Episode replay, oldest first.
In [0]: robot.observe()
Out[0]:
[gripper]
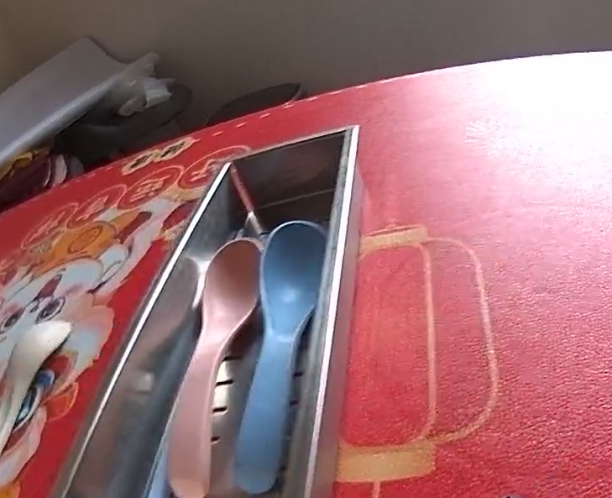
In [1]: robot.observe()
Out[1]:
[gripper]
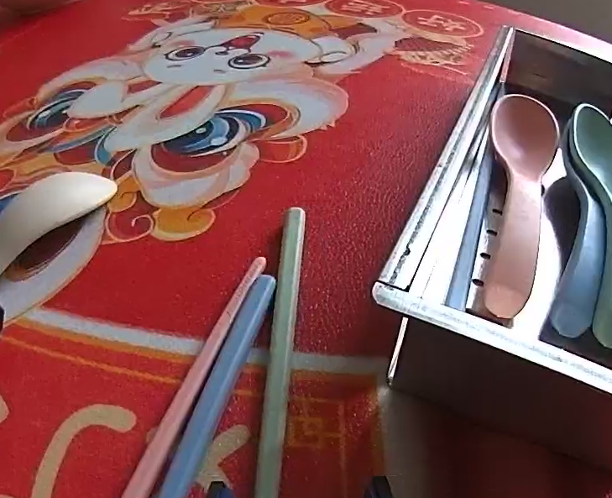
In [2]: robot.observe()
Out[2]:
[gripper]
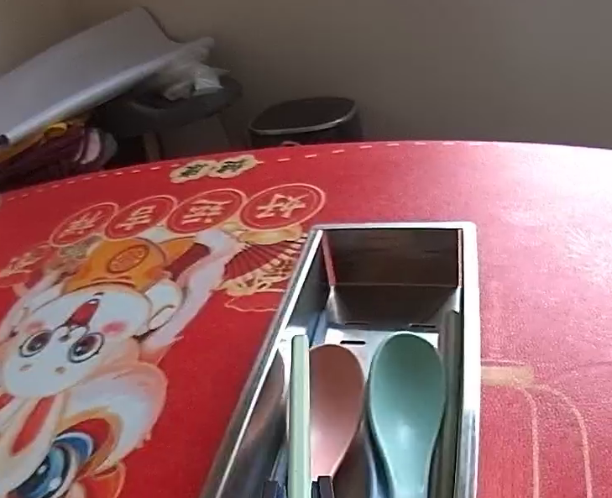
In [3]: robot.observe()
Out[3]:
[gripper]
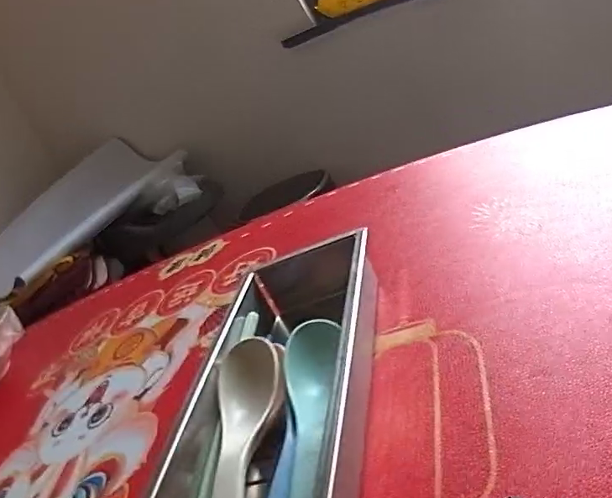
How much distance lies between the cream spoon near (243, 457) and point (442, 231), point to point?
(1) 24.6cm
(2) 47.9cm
1
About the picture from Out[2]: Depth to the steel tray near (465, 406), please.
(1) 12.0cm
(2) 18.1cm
2
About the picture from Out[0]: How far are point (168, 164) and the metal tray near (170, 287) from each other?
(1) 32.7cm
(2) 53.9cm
1
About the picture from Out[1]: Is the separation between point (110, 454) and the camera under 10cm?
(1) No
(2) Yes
1
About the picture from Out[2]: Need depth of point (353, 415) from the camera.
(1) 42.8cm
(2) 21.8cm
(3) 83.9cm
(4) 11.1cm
2
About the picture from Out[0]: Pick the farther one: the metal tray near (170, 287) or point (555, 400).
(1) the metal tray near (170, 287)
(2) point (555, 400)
1
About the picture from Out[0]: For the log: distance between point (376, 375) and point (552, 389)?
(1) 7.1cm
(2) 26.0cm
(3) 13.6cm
1
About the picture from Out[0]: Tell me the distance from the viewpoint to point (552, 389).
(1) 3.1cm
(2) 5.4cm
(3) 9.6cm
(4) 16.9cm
4
